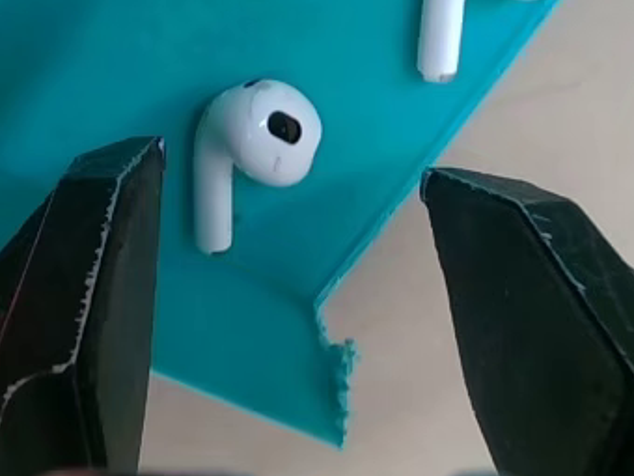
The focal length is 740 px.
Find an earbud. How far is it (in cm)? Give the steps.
Position in the image: (250, 148)
Edge pixels: (194, 199), (304, 95)
Apparent size = √((304 − 194)² + (199 − 95)²) = 151 px
Real size ≈ 2.5 cm
Distance from the camera = focal length × real size ÷ apparent size = 740 × 2.5 ÷ 151 = 12.3 cm
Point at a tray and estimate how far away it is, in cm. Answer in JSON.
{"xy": [107, 14], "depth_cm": 11.1}
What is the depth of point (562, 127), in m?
0.14
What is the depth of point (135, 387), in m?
0.08
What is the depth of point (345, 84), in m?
0.12
